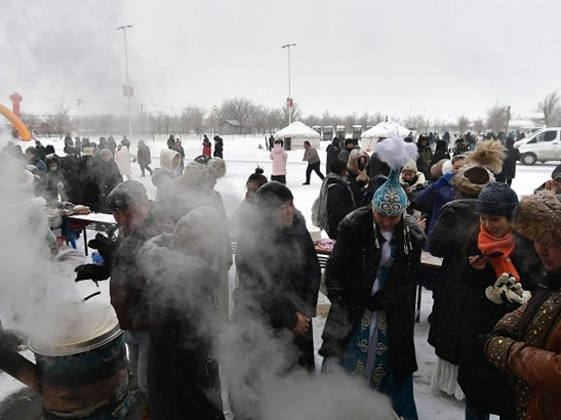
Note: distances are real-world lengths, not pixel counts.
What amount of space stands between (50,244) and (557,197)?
19.3 ft

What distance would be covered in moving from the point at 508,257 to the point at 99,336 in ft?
8.99

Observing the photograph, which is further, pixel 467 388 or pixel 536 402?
pixel 467 388

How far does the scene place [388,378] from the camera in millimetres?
2884

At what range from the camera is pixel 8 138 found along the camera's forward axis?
7487 millimetres

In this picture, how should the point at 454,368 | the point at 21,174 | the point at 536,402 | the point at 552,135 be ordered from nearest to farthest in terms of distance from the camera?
the point at 536,402
the point at 454,368
the point at 21,174
the point at 552,135

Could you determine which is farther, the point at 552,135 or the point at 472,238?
the point at 552,135

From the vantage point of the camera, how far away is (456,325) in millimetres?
3019

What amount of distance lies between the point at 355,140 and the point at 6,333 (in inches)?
320

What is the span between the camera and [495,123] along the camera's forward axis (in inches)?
2371

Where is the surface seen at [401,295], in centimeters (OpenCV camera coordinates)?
(77, 57, 278)

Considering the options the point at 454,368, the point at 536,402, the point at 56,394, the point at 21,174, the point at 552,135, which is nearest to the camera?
the point at 536,402

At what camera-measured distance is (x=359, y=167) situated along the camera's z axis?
6.02 metres

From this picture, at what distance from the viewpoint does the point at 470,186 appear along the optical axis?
333 centimetres

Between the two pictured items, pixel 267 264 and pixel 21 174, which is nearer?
pixel 267 264

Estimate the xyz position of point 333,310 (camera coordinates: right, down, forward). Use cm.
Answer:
(35, 71, 290)

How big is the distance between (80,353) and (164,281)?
120 cm

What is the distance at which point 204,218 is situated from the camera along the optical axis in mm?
2148

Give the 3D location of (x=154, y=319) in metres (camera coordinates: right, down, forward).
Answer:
(-0.65, 0.56, 2.00)

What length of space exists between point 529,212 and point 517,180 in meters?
15.9

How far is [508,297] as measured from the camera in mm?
2417

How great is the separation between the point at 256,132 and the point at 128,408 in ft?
182

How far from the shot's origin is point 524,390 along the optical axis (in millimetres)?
2062
